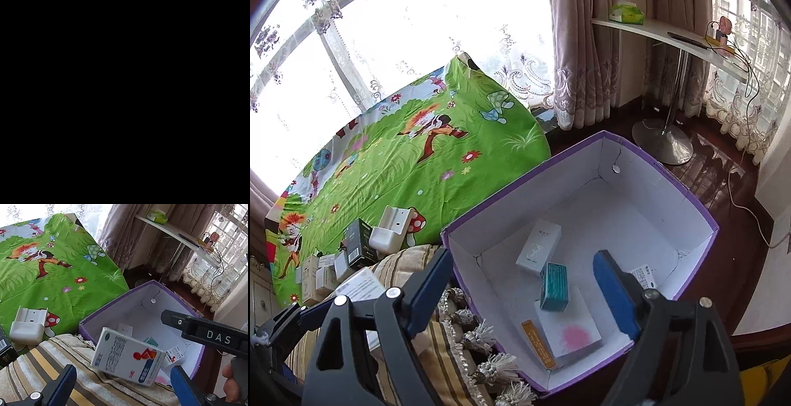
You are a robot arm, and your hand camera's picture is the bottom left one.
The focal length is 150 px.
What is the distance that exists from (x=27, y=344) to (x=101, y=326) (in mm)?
189

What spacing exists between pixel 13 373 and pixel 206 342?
0.666 feet

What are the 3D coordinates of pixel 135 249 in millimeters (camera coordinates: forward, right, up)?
(1313, 103, 530)

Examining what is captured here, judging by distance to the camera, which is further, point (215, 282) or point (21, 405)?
point (215, 282)

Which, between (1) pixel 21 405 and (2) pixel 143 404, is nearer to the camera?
(1) pixel 21 405

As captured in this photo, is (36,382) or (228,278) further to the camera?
(228,278)

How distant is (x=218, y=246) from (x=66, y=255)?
1.541 metres

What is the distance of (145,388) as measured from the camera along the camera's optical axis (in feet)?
0.434

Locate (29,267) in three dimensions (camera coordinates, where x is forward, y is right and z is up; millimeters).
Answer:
(344, -268, 117)

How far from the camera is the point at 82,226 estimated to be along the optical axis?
0.430 meters

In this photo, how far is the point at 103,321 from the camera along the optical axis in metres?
0.345

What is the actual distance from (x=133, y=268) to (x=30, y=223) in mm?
1224

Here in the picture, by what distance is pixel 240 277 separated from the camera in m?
1.210

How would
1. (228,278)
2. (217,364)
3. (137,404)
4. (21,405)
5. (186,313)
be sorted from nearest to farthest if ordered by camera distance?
(21,405), (137,404), (186,313), (217,364), (228,278)

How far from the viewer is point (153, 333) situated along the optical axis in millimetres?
450

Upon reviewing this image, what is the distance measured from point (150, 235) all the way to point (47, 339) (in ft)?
4.712

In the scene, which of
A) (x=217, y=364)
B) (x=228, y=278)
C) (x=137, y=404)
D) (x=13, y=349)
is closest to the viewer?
(x=137, y=404)

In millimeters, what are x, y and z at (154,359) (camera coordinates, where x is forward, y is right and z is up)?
(139, 32, -55)

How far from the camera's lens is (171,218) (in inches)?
51.38

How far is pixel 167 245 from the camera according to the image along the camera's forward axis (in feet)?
4.890

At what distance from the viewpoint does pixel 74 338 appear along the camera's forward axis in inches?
8.63

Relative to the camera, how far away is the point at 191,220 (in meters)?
1.189

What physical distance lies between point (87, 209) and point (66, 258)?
0.607 metres
